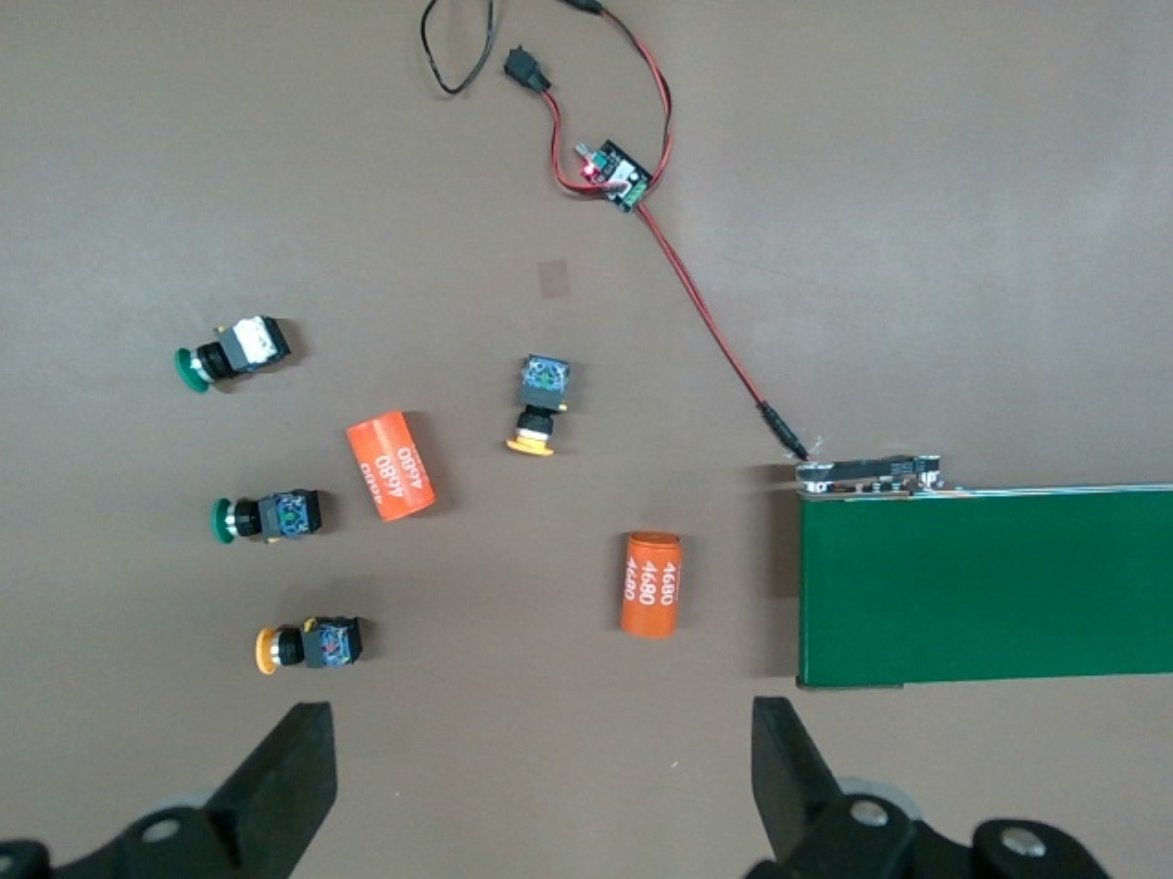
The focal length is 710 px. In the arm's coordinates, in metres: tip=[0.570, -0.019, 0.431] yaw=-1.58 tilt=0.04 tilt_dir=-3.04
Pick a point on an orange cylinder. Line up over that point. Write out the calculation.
Orange cylinder: pixel (653, 550)
Spot straight below the gripper: (578, 453)
Offset right in the image ≈ 0.060 m
Offset up in the image ≈ -0.073 m
Image right, in the arm's axes = (cos(yaw), sin(yaw)) = (cos(-1.58), sin(-1.58)) = (-0.009, -1.000)
Image up, in the arm's axes = (-sin(yaw), cos(yaw)) = (1.000, -0.009)
Move = offset right · image right + offset up · image up = 0.060 · (-0.009, -1.000) + (-0.073) · (1.000, -0.009) = (-0.074, -0.059) m
New position = tip + move = (0.570, -0.019) + (-0.074, -0.059) = (0.496, -0.078) m
Distance to move = √((-0.074)² + (-0.059)²) = 0.095 m
Already lined up (within 0.02 m)? 0.095 ≥ 0.02, so no
